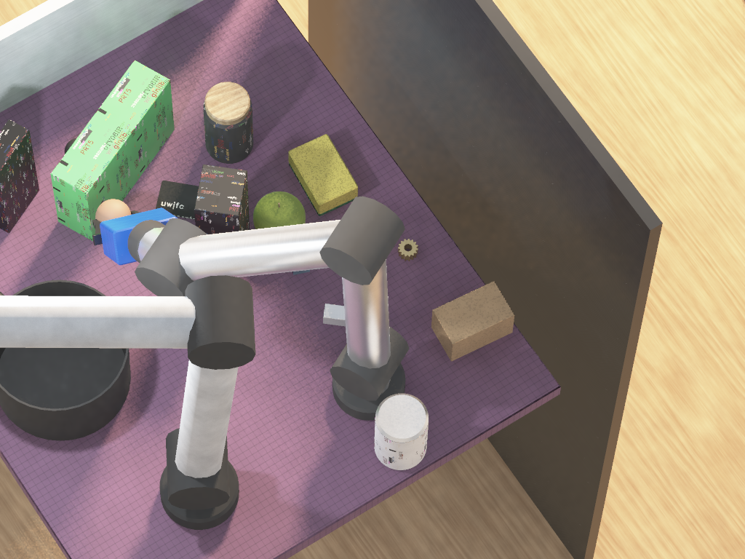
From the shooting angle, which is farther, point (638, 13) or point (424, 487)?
point (638, 13)

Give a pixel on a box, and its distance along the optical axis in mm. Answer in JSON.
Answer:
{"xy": [472, 321], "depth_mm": 4800}

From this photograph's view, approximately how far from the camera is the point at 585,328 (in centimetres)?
494.8

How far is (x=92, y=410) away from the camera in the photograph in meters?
4.710

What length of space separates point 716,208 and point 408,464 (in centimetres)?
136.5

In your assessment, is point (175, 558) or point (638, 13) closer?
point (175, 558)

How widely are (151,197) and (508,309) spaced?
557 mm

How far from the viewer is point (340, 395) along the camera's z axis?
4778mm

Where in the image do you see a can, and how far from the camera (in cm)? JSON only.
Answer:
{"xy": [401, 431], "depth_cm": 467.3}

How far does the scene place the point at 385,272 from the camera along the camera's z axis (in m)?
4.471

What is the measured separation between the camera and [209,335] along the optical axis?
4.181 metres

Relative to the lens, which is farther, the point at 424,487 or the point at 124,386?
the point at 424,487

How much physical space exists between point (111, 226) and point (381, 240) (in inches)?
18.64

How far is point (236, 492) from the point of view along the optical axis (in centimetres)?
471.4

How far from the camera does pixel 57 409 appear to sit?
4674 millimetres

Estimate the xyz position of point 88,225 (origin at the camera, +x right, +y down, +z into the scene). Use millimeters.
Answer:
(-409, -78, 4869)

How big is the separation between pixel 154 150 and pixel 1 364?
39.6 centimetres

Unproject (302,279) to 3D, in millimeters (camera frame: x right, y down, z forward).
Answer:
(-101, -1, 4892)

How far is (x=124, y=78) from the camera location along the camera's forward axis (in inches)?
191.08
